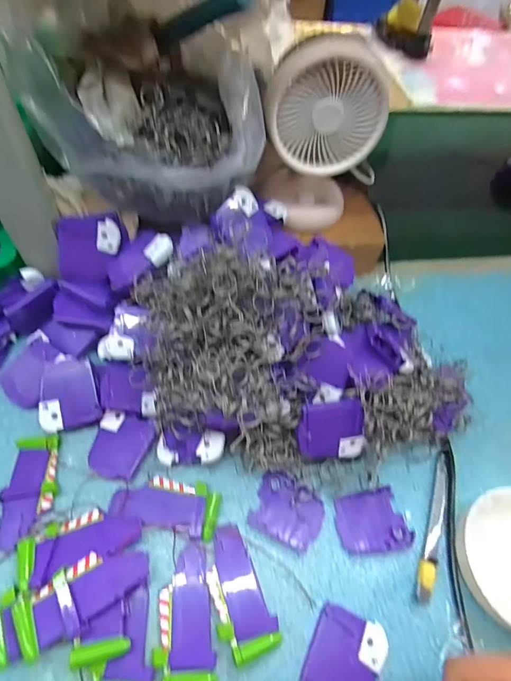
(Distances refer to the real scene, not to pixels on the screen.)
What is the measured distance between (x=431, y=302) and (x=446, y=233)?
0.949 ft

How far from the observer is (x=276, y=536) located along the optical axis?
0.333 m

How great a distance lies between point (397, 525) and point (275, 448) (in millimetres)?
125

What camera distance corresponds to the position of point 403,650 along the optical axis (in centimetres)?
29.9

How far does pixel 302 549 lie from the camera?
329 millimetres

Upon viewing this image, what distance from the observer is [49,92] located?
11.55 inches

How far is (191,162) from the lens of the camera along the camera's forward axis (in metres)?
0.345

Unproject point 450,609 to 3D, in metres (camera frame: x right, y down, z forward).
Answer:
(0.154, 0.213, 0.312)

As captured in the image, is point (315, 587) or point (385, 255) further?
point (385, 255)

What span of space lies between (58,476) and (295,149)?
14.73 inches

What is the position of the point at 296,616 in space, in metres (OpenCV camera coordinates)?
(0.032, 0.214, 0.306)

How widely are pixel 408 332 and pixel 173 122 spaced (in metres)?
0.289

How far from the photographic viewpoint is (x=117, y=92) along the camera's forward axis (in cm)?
33.8

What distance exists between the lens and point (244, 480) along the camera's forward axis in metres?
0.358

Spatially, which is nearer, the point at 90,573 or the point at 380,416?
the point at 90,573

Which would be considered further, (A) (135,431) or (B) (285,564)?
(A) (135,431)

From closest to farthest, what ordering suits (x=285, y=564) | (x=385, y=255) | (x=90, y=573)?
(x=90, y=573) → (x=285, y=564) → (x=385, y=255)

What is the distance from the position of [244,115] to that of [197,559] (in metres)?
0.369

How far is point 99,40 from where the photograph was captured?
0.327 meters

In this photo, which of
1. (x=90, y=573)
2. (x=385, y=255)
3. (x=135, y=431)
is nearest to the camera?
(x=90, y=573)

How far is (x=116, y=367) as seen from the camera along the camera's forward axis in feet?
1.235

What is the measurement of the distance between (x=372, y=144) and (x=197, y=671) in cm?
45.8

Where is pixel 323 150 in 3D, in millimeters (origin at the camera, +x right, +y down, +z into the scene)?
(66, -184, 384)
